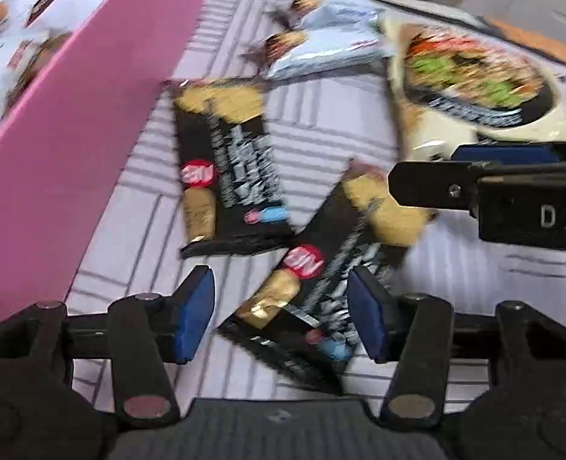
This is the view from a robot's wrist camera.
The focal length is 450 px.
The point at [260, 123] is how far from the camera?
Roughly 24.9 centimetres from the viewpoint.
ok so the point at [24, 201] and the point at [263, 359], which one is further away from the camera in this shot
It would be the point at [263, 359].
If you stretched a string from the point at [430, 337] straight to the point at [260, 123], how long would it be?
Roughly 18.7 centimetres in a straight line.
Which one is farther, camera-wise: the point at [152, 372] or the point at [196, 128]?
The point at [196, 128] sits farther back.
Distance, the point at [196, 128] to the point at [263, 359]?
Somewhere around 12.7 centimetres.
How far away from the viewer does the point at [430, 337] sit?
Depth: 8.7 centimetres.
